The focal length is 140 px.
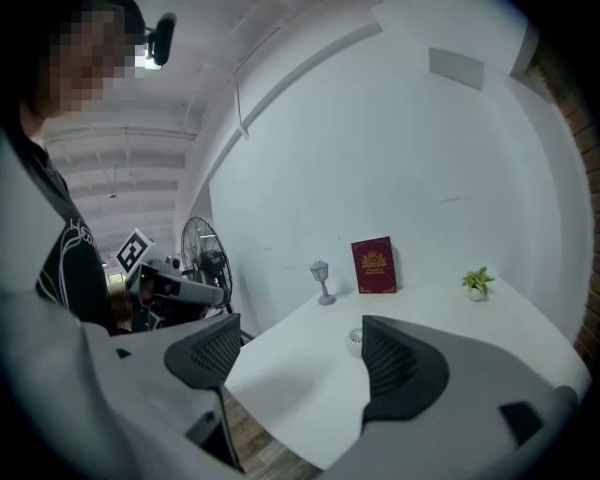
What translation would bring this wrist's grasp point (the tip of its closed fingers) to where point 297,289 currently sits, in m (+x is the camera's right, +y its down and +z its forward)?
(-0.007, 0.239, 0.746)

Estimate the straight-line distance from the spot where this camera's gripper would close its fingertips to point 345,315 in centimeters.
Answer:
42.3

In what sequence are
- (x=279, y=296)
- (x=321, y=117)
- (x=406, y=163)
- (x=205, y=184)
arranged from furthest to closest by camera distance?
(x=205, y=184) → (x=279, y=296) → (x=321, y=117) → (x=406, y=163)

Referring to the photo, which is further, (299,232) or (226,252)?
(226,252)

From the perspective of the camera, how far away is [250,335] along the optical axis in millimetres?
1415

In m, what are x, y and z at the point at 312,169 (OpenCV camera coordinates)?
(0.066, -0.376, 0.679)

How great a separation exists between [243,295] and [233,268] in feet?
0.97

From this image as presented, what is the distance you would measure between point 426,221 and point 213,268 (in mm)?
1364

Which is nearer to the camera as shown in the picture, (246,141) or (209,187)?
(246,141)

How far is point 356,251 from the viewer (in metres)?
0.56

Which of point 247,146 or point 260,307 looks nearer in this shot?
point 247,146

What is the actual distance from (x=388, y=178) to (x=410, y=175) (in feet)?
0.27

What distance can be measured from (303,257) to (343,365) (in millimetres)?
585

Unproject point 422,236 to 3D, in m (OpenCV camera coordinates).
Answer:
(0.451, -0.020, 0.426)

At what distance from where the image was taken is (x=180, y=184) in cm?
279.6

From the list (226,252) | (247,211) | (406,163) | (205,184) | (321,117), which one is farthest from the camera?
(205,184)

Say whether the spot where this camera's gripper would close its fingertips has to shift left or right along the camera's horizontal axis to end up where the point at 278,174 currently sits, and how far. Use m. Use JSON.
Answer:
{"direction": "left", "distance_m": 0.123}

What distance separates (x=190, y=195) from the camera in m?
2.10

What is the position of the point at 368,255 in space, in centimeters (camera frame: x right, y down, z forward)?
(27.5, 5.3, 53.1)

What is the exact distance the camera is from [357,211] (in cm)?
57.5

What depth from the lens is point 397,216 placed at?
478 millimetres

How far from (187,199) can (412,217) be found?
10.637ft

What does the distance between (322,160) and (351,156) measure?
0.14 meters

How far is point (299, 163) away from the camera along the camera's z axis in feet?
2.37

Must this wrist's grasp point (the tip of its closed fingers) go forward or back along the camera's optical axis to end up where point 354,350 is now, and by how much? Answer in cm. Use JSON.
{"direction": "forward", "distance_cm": 14.9}

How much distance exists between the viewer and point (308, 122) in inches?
25.32

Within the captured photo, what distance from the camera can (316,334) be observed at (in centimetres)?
38.2
